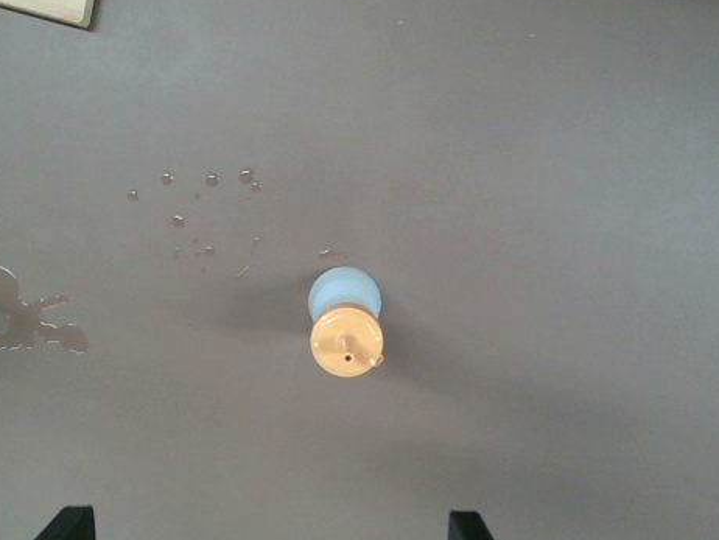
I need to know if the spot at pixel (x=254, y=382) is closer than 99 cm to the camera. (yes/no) Yes
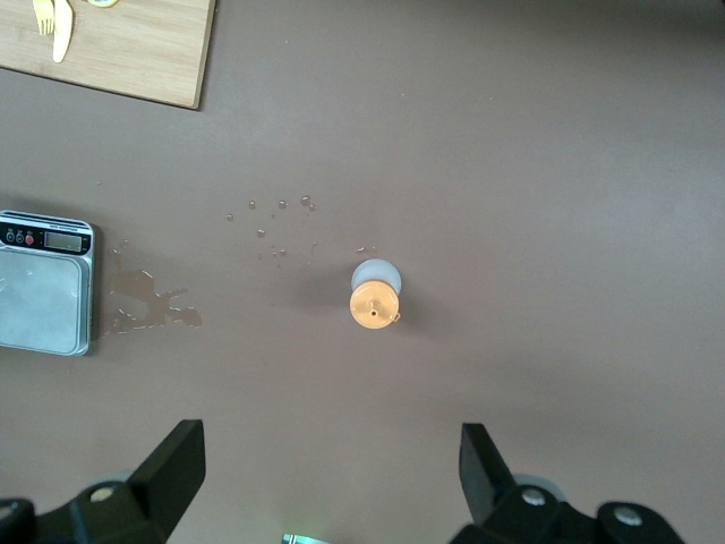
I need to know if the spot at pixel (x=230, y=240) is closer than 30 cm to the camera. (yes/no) No
